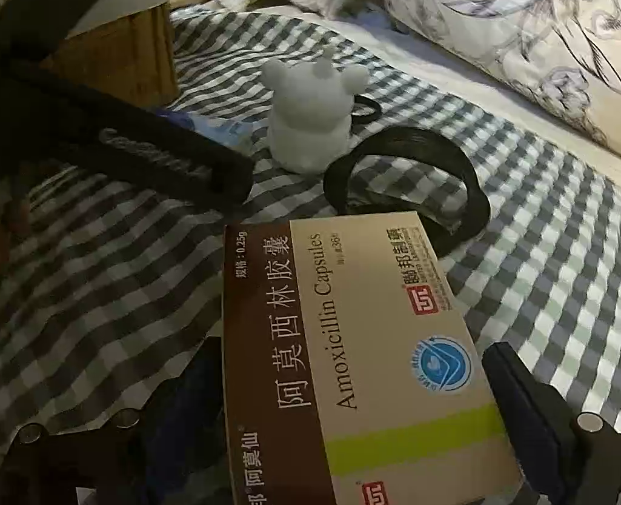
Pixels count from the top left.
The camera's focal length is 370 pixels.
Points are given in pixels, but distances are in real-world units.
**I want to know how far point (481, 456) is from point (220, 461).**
7.8 centimetres.

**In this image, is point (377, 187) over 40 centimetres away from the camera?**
No.

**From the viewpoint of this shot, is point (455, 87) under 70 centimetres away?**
Yes.

